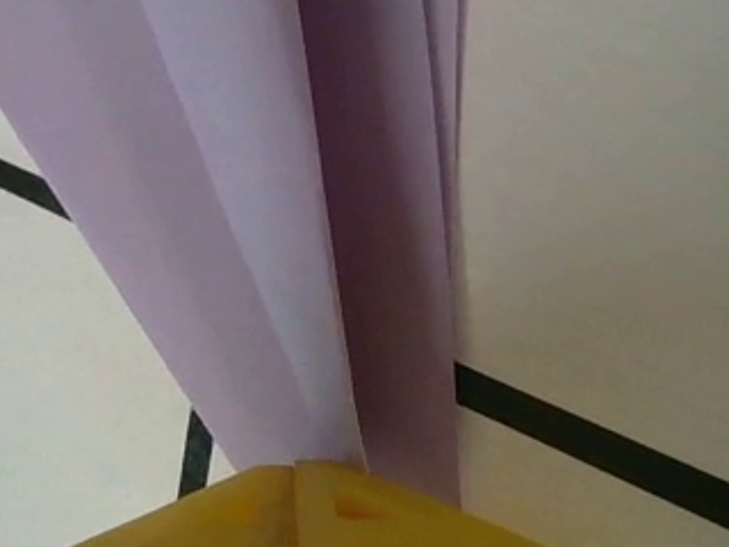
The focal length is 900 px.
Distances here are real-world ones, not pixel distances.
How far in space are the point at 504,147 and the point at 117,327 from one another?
5.7cm

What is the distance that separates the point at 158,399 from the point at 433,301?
44 mm

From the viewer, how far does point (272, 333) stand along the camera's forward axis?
0.297 ft

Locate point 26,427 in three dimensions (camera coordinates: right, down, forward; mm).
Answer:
(-48, 22, 127)

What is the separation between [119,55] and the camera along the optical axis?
9.5 cm

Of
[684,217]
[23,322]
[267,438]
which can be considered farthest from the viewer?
[23,322]

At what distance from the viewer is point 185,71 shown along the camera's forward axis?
89 mm

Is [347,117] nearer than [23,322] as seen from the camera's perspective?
Yes

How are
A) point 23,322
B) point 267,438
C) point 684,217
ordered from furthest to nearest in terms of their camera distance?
point 23,322, point 267,438, point 684,217

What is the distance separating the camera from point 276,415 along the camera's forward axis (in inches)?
3.70

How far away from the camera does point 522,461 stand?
0.290 feet

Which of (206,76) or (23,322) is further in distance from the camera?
(23,322)

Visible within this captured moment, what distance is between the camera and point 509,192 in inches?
3.23

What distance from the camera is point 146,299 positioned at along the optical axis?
0.10 m

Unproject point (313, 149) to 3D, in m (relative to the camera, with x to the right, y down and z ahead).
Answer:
(-0.005, -0.012, 0.083)

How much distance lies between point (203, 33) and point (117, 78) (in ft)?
0.05

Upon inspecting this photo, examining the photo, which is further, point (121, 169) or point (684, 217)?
point (121, 169)

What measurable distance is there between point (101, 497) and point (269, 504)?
0.161 ft

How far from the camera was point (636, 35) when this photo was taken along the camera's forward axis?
0.07 metres

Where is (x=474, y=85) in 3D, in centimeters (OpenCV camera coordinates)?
(1.0, -1.7, 8.1)

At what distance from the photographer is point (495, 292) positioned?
3.36 inches

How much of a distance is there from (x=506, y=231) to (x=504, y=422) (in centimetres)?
1.8
